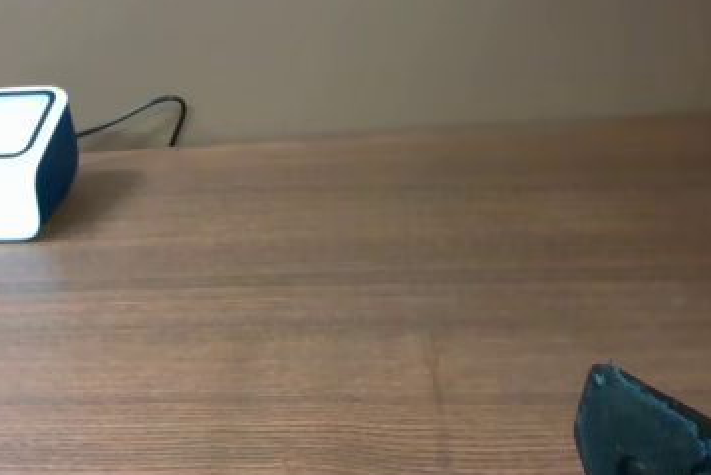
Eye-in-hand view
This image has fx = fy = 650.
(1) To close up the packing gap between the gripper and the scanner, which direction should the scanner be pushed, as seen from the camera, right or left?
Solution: right
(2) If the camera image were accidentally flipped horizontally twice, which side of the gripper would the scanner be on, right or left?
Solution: left
